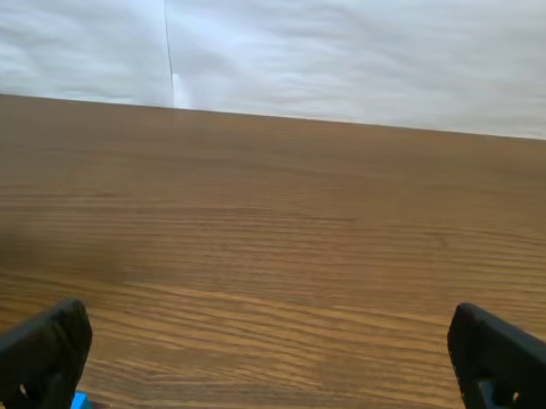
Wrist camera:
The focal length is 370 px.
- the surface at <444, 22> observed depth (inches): 20.2
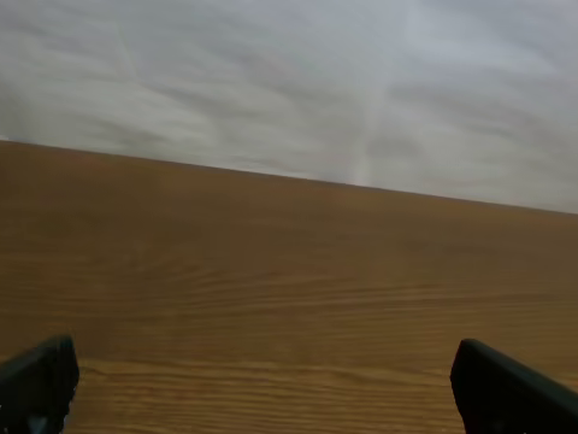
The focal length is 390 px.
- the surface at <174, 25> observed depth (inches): 20.6
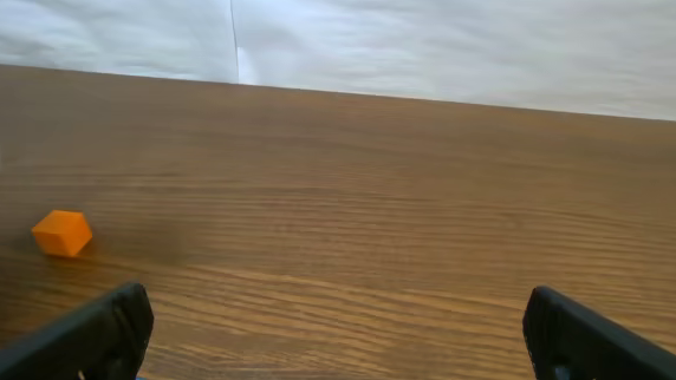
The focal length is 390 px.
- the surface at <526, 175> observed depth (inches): 17.4
